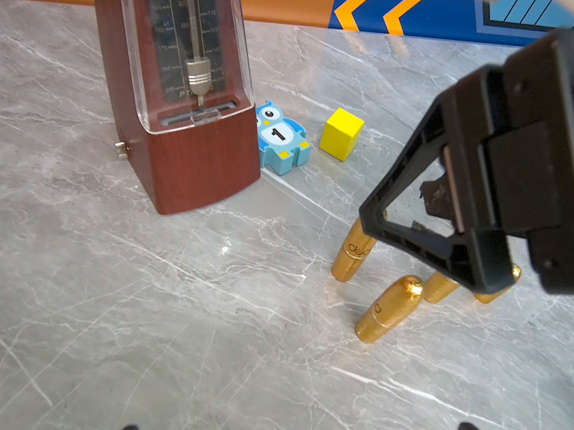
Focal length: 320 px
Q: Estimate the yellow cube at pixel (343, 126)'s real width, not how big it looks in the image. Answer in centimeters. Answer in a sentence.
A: A gripper closing on the yellow cube at pixel (343, 126) needs an opening of about 3.3 cm.
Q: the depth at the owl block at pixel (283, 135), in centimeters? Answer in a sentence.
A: Relative to the camera, the owl block at pixel (283, 135) sits at a depth of 29.2 cm.
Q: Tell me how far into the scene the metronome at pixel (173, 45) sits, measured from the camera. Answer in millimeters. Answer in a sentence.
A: The camera sees the metronome at pixel (173, 45) at a depth of 181 mm.
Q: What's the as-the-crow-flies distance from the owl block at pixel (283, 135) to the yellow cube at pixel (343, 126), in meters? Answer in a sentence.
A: The 3D distance between the owl block at pixel (283, 135) and the yellow cube at pixel (343, 126) comes to 0.057 m.
